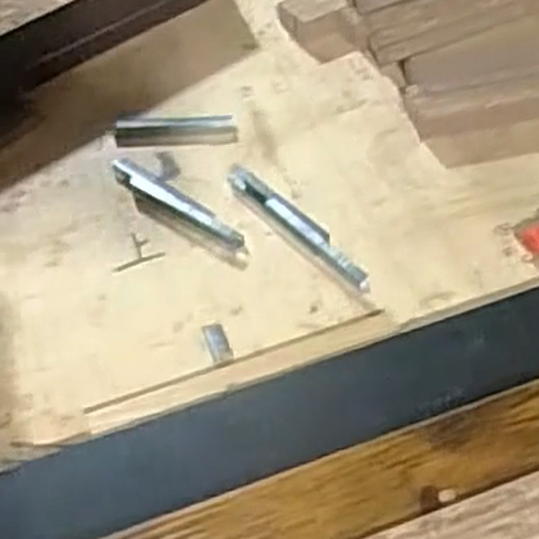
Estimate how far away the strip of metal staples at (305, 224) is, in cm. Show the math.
Endpoints: (230, 171), (368, 284)
Physical size: about 11.4 cm
Size in pixels = sqrt((368 - 230)^2 + (284 - 171)^2) = 178 px
Focal length: about 940 px
Distance from the camera = focal length * physical size / size in pixels = 940 * 11.4 / 178 = 60.2 cm
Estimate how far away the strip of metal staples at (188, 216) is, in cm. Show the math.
Endpoints: (111, 166), (247, 253)
Physical size: about 10.6 cm
Size in pixels = sqrt((247 - 111)^2 + (253 - 166)^2) = 161 px
Distance from the camera = focal length * physical size / size in pixels = 940 * 10.6 / 161 = 61.9 cm
